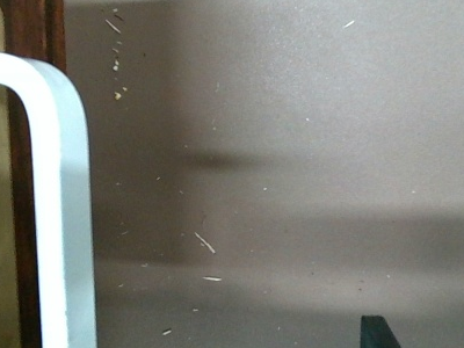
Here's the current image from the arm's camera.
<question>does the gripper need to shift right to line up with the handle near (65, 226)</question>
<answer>no</answer>
